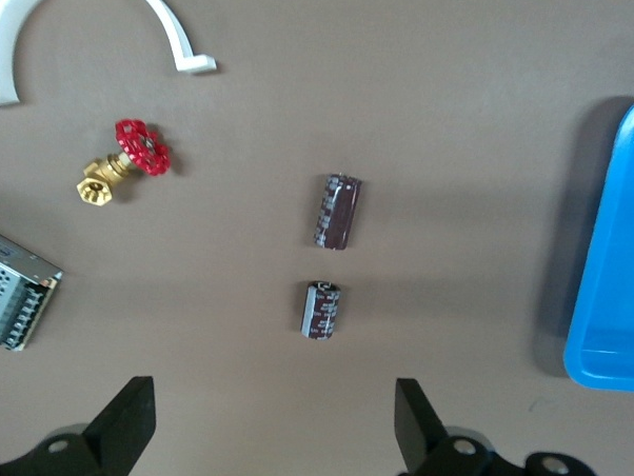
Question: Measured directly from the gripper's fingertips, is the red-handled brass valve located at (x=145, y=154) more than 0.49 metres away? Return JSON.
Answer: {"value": false}

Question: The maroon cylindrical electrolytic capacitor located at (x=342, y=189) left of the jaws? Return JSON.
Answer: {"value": false}

